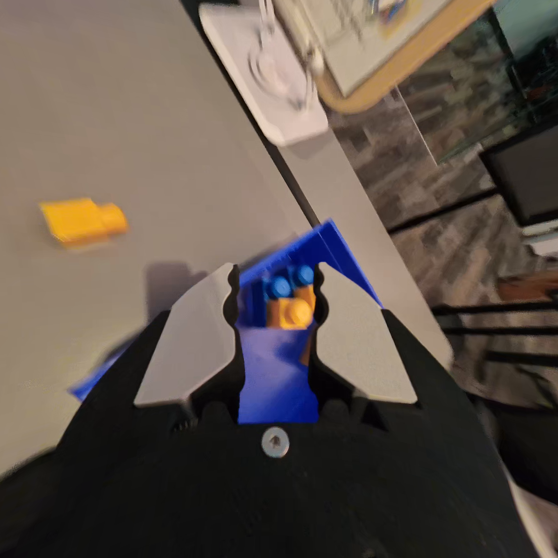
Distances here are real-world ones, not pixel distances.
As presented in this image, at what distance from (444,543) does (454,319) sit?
2113mm

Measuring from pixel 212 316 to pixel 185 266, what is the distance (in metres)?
0.225

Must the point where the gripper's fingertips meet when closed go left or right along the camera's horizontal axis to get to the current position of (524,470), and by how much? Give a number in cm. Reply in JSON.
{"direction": "right", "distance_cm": 87.8}

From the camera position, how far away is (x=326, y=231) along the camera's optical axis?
0.293 metres

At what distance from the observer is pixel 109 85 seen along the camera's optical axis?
0.283 metres

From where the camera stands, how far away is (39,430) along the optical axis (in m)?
0.209

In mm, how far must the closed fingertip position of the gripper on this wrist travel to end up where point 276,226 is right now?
235

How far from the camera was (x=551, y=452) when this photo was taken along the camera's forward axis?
749 mm

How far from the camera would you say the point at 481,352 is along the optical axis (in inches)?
76.37

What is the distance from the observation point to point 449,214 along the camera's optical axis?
217.8 centimetres

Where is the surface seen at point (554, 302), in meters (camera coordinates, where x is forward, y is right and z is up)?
(0.504, 0.592, -0.052)

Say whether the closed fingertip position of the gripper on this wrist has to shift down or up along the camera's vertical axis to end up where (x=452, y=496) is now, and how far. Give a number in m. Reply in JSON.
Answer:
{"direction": "down", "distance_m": 0.046}

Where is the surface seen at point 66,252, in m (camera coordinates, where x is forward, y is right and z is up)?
(0.239, -0.217, 0.027)

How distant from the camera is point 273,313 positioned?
26.8 cm

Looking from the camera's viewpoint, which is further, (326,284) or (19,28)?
(19,28)

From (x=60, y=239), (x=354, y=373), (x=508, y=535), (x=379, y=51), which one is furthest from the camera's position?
(x=379, y=51)

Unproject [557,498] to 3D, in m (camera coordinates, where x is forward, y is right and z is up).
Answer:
(0.810, 0.965, -0.759)

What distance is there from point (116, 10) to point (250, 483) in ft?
1.655

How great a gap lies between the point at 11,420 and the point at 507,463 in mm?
1397

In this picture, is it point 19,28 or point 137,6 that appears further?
point 137,6

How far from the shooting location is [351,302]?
0.098 meters

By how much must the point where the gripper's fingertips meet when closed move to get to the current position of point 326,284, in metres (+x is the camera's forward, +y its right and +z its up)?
(-0.036, 0.023, -0.009)

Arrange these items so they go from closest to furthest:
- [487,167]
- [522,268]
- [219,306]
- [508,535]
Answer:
[508,535]
[219,306]
[487,167]
[522,268]

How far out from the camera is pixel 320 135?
1.480ft

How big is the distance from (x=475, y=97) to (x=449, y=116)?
112.4 cm

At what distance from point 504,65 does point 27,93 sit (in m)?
6.887

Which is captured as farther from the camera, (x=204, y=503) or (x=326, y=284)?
(x=326, y=284)
